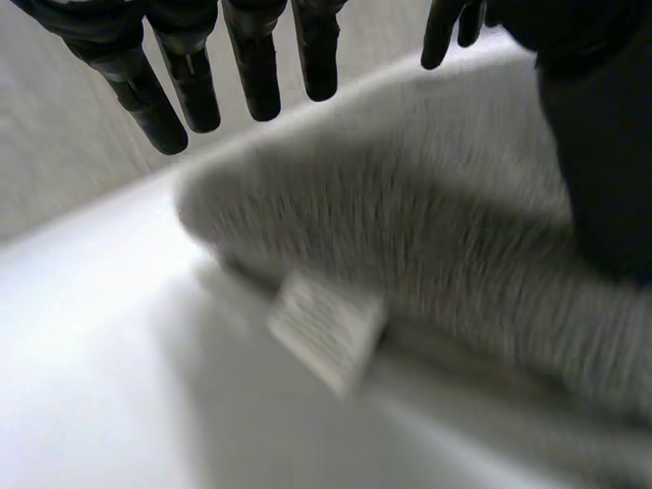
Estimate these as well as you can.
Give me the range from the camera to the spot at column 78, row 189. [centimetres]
It's 55.6 centimetres away.

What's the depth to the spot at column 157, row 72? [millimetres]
It's roughly 579 millimetres from the lens.

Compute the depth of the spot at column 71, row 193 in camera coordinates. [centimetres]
Around 55.2 centimetres.

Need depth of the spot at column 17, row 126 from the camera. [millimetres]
Its depth is about 503 millimetres.

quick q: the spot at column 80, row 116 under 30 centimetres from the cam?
no

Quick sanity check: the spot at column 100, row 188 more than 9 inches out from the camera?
yes

